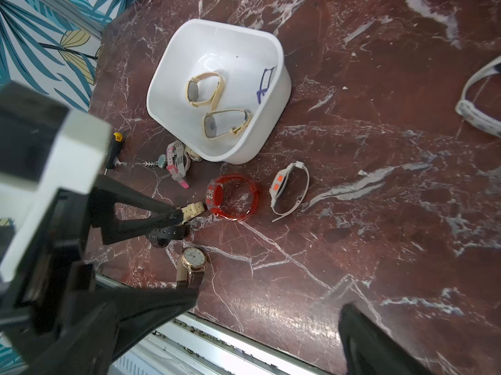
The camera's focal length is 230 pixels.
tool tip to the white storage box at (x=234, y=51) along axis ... 37 cm
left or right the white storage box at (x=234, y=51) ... Right
